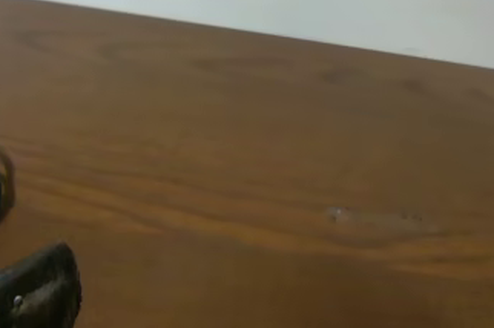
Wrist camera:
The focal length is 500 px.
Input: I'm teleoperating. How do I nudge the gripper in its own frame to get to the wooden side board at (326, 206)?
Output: Right by 3 mm; down by 144 mm; forward by 234 mm
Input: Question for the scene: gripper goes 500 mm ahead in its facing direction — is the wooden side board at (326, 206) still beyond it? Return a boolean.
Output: False
